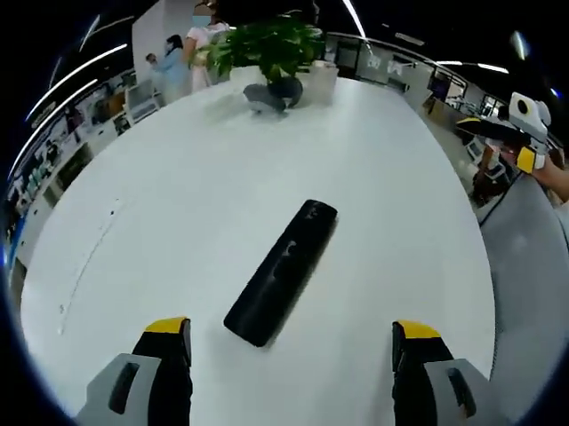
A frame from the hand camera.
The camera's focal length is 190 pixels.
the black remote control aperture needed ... 3.9 cm
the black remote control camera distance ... 13.3 cm
